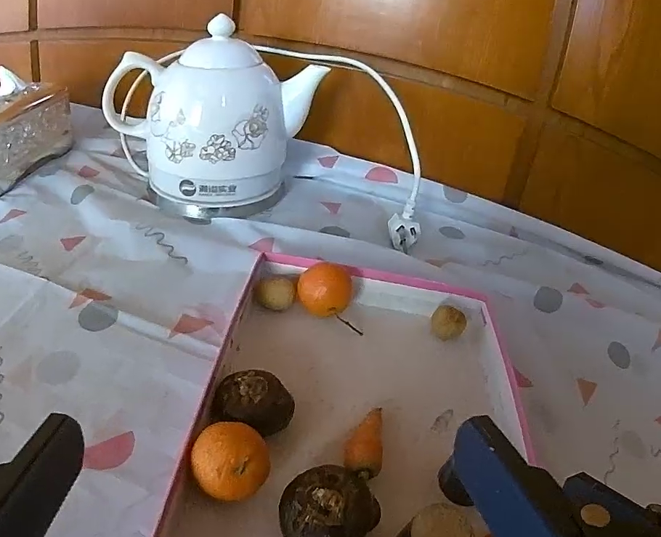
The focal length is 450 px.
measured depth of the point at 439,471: 9.2 inches
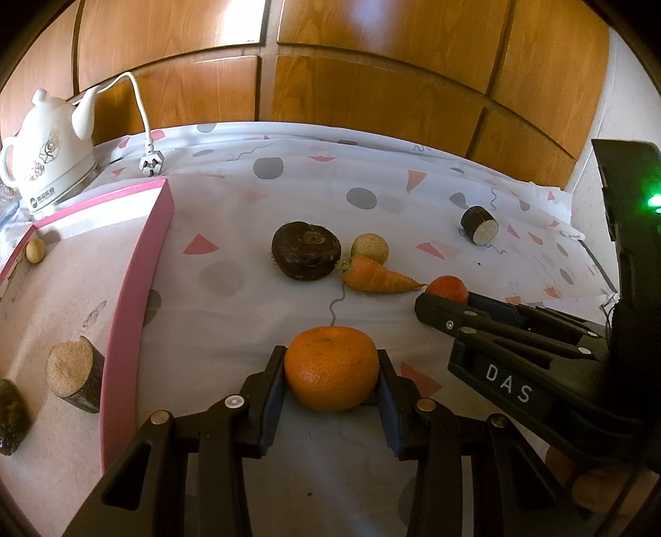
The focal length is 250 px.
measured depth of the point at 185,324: 4.7 inches
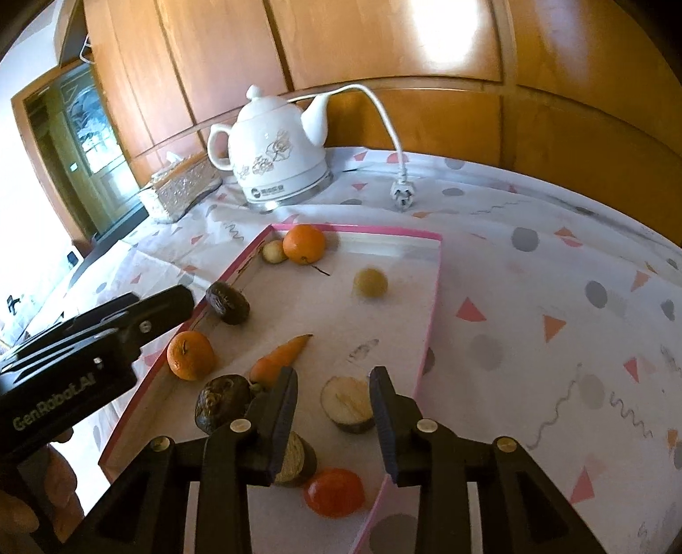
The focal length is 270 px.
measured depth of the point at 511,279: 8.4 inches
